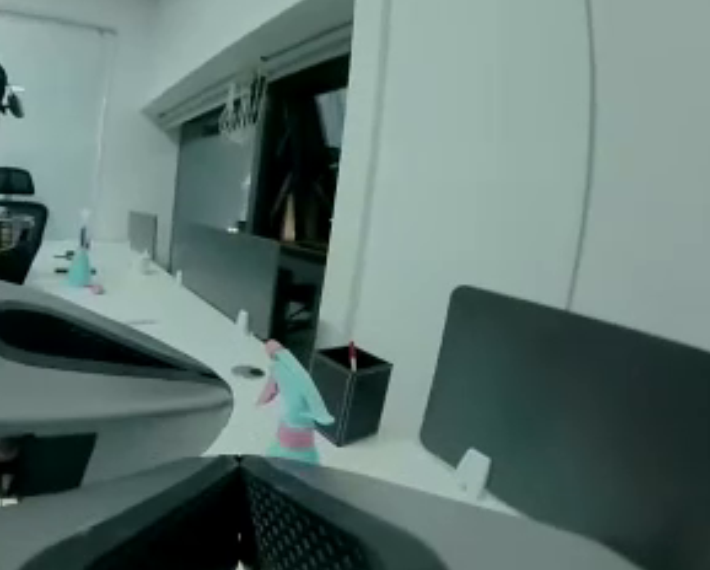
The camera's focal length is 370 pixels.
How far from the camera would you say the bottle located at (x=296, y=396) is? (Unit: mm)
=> 281mm
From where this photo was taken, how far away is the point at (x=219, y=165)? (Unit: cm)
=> 192.9cm
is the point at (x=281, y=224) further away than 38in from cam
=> yes
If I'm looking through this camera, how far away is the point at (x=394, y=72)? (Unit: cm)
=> 80.1cm
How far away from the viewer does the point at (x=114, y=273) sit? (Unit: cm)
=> 125.1cm
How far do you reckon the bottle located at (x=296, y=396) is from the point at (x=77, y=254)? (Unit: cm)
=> 112.3cm
